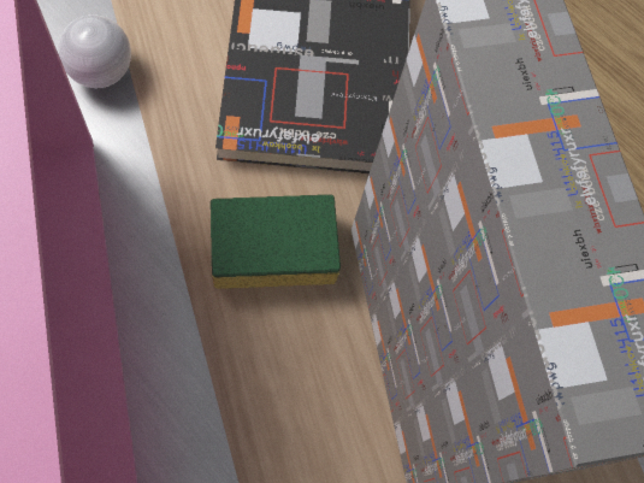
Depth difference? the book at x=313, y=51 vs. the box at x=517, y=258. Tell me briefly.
Something like 13.3 inches.
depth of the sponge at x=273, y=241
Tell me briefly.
Around 21.6 inches.
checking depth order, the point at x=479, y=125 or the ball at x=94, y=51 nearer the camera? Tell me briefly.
Pretty sure it's the point at x=479, y=125.
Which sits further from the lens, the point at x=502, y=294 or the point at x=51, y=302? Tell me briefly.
The point at x=51, y=302 is more distant.
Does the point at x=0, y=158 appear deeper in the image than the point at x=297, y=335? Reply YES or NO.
NO
